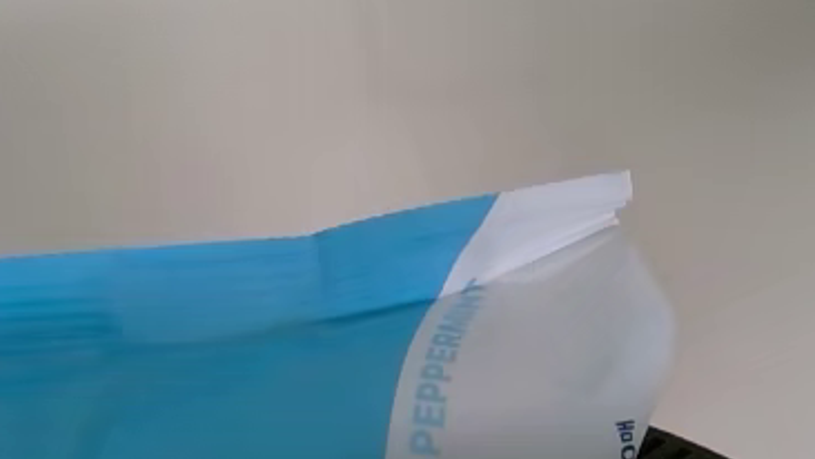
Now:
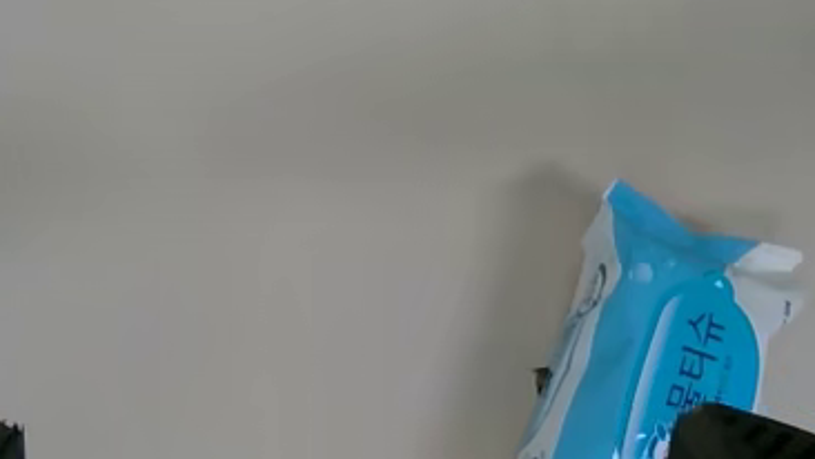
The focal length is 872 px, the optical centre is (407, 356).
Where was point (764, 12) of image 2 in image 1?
[655, 10]
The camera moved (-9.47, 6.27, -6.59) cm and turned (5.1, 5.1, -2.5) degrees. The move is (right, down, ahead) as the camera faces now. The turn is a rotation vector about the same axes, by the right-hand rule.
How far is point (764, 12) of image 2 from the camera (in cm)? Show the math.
In image 1: (655, 10)
Lens distortion: small
Corrected for the turn = (655, 10) rotated by (-5.1, -5.1, 2.5) degrees = (579, 112)
Parallax in x = 579 - 764 = -185 px
Pixels from centre = 579 - 407 = 172 px
Depth = (focal length * move right - pixels from centre * move ahead) / parallax = (872 * (-9.47) - 172 * (-6.59)) / (-185) = (-8257.84 - (-1133.48)) / (-185) = -7124.36 / (-185) = 38.5 cm
